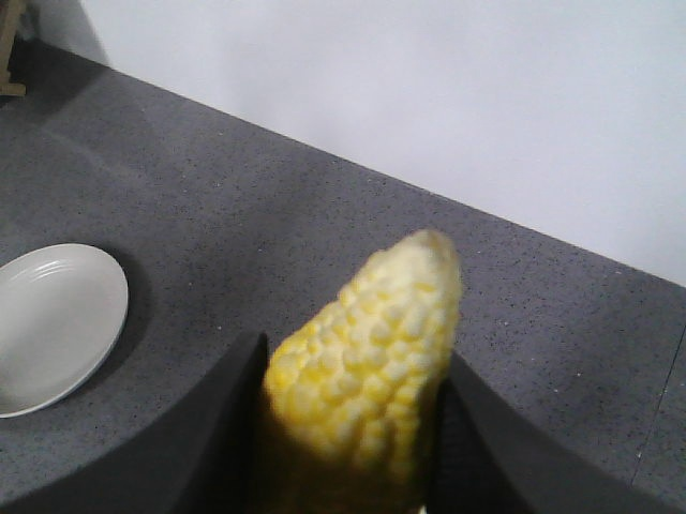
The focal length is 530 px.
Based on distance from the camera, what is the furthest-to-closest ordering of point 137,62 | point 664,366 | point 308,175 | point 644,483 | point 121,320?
point 137,62, point 308,175, point 121,320, point 664,366, point 644,483

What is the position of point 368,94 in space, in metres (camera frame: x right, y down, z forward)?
(0.028, -0.151, 0.551)

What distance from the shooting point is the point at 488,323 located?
501 millimetres

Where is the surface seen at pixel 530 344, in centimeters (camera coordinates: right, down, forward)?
(17.1, 9.4, 48.3)

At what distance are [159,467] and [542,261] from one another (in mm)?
512

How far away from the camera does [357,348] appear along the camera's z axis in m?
0.091

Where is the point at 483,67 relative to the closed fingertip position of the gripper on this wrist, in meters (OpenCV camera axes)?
(0.119, -0.174, 0.326)

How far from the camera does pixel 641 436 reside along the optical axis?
0.425 meters

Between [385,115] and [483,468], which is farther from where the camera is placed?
[385,115]

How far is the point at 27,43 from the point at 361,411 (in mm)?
1079

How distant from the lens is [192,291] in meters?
0.577

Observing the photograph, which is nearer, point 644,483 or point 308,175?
point 644,483

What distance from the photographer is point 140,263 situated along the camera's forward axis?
613 mm

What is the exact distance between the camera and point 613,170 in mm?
447

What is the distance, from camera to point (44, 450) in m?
0.497

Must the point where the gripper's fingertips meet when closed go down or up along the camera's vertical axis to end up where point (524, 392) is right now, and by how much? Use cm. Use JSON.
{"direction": "down", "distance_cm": 10.1}

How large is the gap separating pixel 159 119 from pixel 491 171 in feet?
1.576

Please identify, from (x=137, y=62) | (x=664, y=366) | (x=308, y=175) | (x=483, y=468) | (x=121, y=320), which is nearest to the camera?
(x=483, y=468)

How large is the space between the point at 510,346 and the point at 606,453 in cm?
11.0

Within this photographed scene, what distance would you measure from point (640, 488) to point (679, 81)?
0.299m

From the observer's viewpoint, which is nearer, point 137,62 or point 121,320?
point 121,320

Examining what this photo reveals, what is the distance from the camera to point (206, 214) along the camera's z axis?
2.104 feet

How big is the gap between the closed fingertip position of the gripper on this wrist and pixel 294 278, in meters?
0.448

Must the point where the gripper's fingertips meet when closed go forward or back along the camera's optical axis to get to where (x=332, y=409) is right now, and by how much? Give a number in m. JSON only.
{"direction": "back", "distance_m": 0.031}

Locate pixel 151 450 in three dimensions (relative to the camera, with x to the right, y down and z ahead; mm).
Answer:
(-25, 28, 72)

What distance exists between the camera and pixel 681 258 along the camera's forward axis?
47.6 cm
